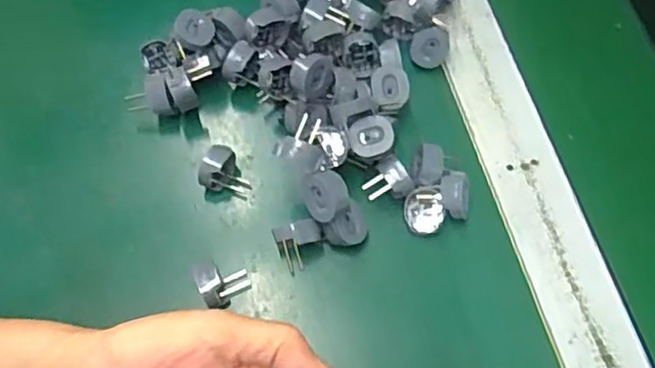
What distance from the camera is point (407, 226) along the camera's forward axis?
1.317ft

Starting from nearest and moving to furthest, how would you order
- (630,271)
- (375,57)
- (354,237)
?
1. (354,237)
2. (375,57)
3. (630,271)

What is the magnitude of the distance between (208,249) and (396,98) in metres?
0.156

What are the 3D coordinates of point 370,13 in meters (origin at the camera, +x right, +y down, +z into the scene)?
(0.030, -0.119, 0.439)

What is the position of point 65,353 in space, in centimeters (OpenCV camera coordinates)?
(-11.8, 7.6, 28.2)

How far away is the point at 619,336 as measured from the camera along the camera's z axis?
38.2cm

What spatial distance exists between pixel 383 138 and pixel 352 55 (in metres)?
0.074

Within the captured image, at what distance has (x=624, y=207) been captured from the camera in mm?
1277

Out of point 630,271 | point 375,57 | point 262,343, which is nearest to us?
point 262,343

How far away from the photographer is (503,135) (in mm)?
430

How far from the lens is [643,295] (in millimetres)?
1406

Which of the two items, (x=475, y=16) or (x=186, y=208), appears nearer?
(x=186, y=208)

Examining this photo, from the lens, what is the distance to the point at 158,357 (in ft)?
0.887

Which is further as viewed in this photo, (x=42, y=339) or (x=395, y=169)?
(x=395, y=169)

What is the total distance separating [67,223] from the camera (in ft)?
1.310

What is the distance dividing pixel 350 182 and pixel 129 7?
230mm

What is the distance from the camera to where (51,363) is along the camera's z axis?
0.283m

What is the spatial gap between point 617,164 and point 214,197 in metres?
1.010

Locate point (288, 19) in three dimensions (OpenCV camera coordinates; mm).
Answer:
(-26, -110, 423)

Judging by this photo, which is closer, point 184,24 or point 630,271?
point 184,24

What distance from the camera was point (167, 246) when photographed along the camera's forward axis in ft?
1.304

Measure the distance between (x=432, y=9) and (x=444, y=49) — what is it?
31mm

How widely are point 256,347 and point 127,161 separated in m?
0.196
